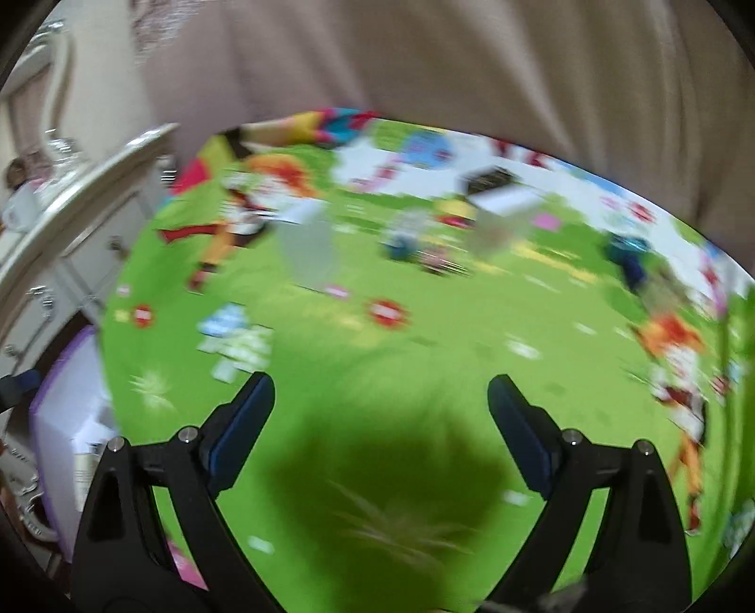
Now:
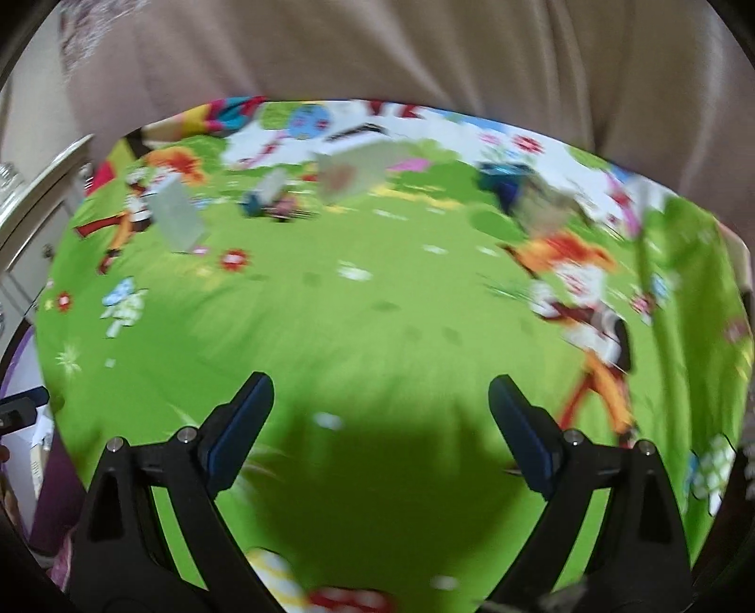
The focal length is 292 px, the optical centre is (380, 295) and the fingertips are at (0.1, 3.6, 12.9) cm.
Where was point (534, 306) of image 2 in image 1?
[653, 389]
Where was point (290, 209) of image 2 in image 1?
[440, 259]
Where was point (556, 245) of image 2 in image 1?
[666, 326]
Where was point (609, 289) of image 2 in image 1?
[700, 371]
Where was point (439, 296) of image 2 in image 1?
[593, 379]
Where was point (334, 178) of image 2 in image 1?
[485, 232]
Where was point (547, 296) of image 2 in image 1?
[661, 380]
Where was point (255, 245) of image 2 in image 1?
[410, 299]
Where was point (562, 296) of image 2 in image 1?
[671, 380]
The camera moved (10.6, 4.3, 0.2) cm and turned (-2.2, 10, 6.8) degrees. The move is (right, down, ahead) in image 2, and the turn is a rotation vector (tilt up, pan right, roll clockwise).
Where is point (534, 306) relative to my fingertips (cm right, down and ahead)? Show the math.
In image 1: (653, 389)
Lens distortion: too large to triangulate
Estimated depth ≈ 21.2 cm
Right of the camera ≈ 12.4 cm
Down from the camera ≈ 0.9 cm
Offset = (right, down, depth) - fingertips = (12.4, 0.9, 21.2) - (0.1, 3.6, 12.9) = (12.3, -2.7, 8.3) cm
Between the fingers? no
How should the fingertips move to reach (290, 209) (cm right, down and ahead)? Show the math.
In image 1: (440, 259)
Lens distortion: too large to triangulate
Estimated depth ≈ 29.7 cm
Right of the camera ≈ -9.8 cm
Down from the camera ≈ -9.5 cm
Offset = (right, down, depth) - fingertips = (-9.8, -9.5, 29.7) - (0.1, 3.6, 12.9) = (-9.9, -13.1, 16.8) cm
Between the fingers? no
